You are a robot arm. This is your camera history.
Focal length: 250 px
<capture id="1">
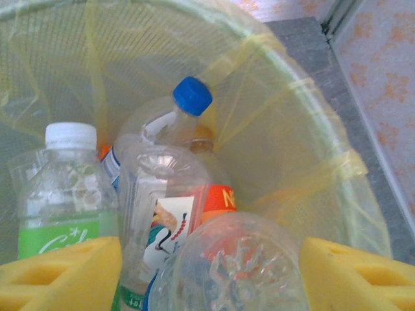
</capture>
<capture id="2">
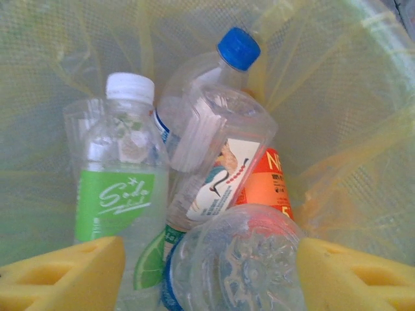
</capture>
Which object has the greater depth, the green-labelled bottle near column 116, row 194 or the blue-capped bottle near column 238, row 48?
the blue-capped bottle
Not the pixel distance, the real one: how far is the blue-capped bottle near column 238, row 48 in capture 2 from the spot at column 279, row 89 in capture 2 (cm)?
5.5 cm
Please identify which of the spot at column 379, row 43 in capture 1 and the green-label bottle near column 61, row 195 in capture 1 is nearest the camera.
the green-label bottle near column 61, row 195 in capture 1
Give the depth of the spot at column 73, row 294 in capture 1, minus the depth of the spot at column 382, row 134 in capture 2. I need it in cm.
-6.3 cm
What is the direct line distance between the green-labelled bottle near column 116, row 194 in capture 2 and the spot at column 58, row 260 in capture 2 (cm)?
7.8 cm
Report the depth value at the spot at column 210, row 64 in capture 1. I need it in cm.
18.2 cm
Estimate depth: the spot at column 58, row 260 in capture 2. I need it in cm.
7.1 cm
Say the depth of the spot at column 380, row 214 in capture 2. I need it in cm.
12.6 cm
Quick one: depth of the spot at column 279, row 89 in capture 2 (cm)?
21.5 cm
